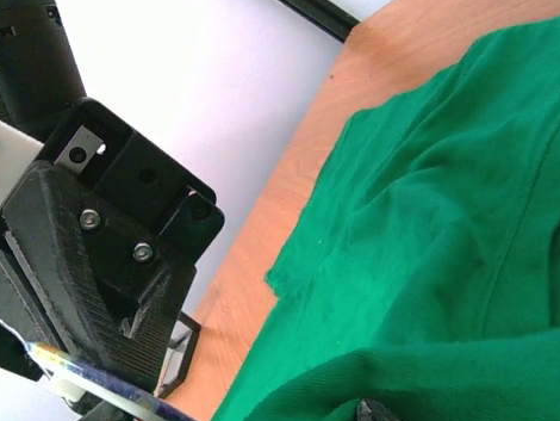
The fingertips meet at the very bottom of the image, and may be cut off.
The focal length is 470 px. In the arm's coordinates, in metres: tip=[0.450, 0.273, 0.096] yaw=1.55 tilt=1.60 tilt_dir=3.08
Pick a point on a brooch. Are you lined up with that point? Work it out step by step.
Brooch: pixel (113, 387)
Spot straight below the gripper: (262, 420)
Error right in the image ≈ -0.003 m
Error up in the image ≈ -0.006 m (as if seen from straight overhead; perspective puts the point's pixel above the landing spot)
Image right, in the arm's axes = (cos(yaw), sin(yaw)) = (cos(1.55), sin(1.55)) = (0.021, 1.000)
Image up, in the arm's axes = (-sin(yaw), cos(yaw)) = (-1.000, 0.021)
Move = error right × image right + error up × image up = -0.003 × (0.021, 1.000) + (-0.006) × (-1.000, 0.021) = (0.006, -0.003) m
Goal = tip + move = (0.450, 0.273) + (0.006, -0.003) = (0.456, 0.270) m
Distance to move = √(0.006² + (-0.003)²) = 0.007 m
Lined up (within 0.02 m)? 0.007 < 0.02, so yes
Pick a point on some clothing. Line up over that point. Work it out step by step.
Clothing: pixel (478, 208)
Spot straight below the gripper: (262, 420)
Error right in the image ≈ 0.057 m
Error up in the image ≈ 0.115 m
Image right, in the arm's axes = (cos(yaw), sin(yaw)) = (cos(1.55), sin(1.55)) = (0.021, 1.000)
Image up, in the arm's axes = (-sin(yaw), cos(yaw)) = (-1.000, 0.021)
Move = error right × image right + error up × image up = 0.057 × (0.021, 1.000) + 0.115 × (-1.000, 0.021) = (-0.114, 0.059) m
Goal = tip + move = (0.450, 0.273) + (-0.114, 0.059) = (0.336, 0.332) m
Distance to move = √((-0.114)² + 0.059²) = 0.128 m
Lined up to begin with (within 0.02 m)? 0.128 ≥ 0.02, so no
